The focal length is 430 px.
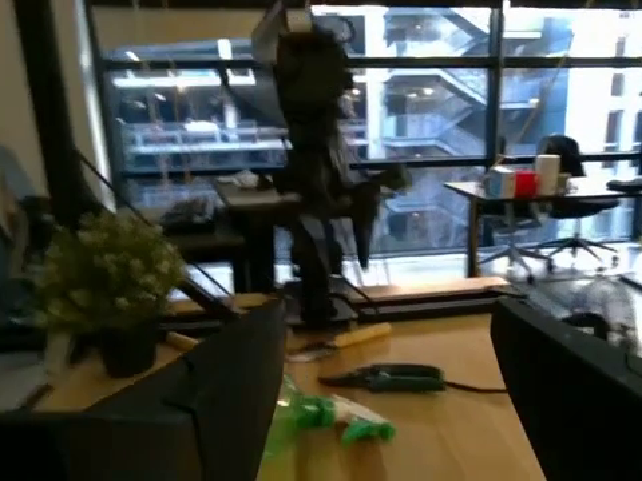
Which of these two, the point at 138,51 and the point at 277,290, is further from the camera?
the point at 138,51

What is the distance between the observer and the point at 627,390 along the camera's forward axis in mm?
58

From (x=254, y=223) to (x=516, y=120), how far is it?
11.177 feet

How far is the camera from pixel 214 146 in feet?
12.028

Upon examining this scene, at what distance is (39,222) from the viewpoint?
8.001 feet

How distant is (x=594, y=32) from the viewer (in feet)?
11.699

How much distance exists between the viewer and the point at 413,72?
3.616 m

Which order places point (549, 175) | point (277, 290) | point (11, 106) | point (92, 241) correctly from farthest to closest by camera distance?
point (11, 106) → point (549, 175) → point (277, 290) → point (92, 241)

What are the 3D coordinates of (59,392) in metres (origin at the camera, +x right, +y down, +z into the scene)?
(-0.340, 0.198, 0.590)

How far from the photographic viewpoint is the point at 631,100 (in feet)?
12.238

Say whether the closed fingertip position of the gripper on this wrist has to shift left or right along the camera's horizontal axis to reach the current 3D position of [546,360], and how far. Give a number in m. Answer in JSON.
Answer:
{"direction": "right", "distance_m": 0.023}

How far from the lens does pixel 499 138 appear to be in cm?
376.3

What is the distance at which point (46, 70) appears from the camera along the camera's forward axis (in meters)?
0.616

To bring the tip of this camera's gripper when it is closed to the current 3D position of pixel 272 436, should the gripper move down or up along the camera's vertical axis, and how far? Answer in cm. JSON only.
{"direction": "down", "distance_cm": 17.9}

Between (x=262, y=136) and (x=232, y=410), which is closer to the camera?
(x=232, y=410)

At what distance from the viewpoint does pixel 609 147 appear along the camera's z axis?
3.827 m

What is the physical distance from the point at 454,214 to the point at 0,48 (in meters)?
3.563

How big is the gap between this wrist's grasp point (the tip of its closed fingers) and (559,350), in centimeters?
4.1

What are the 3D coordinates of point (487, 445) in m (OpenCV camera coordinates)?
(0.174, 0.214, 0.436)

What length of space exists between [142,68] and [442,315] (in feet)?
11.571

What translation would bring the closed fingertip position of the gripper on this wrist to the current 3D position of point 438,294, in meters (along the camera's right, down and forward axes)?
(0.202, 0.084, 0.693)

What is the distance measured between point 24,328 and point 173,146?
3.138 meters

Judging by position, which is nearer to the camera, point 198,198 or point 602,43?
point 198,198

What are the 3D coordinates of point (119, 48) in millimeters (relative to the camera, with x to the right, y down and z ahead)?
(-1551, -1488, 3465)

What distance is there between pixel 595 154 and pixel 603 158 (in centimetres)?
9.7

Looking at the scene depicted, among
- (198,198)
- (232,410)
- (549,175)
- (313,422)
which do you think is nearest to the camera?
(232,410)

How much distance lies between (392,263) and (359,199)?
131.28 inches
